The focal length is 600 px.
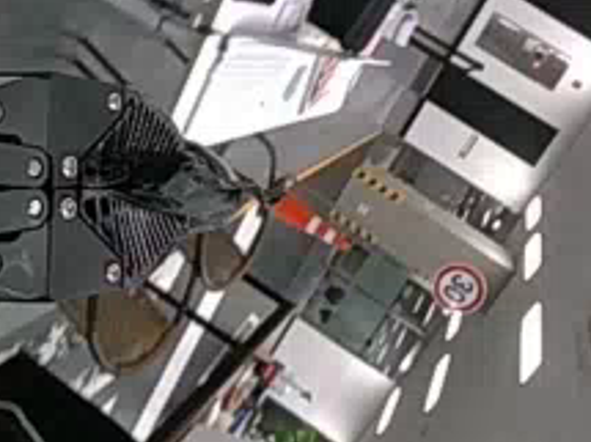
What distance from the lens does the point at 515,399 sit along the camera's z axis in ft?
15.70

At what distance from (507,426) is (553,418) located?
78.4cm

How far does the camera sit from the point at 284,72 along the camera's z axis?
1477mm

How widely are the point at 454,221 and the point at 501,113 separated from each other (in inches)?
77.59

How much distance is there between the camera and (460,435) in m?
5.72

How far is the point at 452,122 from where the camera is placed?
905.3 cm

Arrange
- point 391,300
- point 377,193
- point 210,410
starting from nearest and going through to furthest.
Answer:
point 210,410 < point 377,193 < point 391,300

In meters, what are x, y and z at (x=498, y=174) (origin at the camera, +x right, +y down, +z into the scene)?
(3.202, -0.734, 9.017)

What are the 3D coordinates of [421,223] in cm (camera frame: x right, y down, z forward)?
(173.9, 3.5, 800.9)

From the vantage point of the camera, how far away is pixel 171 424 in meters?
1.77

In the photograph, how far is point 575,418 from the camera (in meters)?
3.59

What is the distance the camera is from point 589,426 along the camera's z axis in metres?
3.38

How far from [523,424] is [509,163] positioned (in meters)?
5.44

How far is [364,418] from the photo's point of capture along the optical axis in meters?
10.80

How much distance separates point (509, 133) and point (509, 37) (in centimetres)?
145.6

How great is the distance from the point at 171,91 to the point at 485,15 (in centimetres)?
728.3

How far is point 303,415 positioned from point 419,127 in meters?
5.57

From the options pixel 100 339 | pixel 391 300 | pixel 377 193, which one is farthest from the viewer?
pixel 391 300

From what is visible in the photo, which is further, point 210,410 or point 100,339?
point 210,410

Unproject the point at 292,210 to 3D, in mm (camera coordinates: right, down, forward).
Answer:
(-7, -100, 5150)

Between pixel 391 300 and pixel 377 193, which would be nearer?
pixel 377 193

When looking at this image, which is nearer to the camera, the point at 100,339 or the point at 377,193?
the point at 100,339

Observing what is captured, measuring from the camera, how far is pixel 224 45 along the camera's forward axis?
1.11 meters
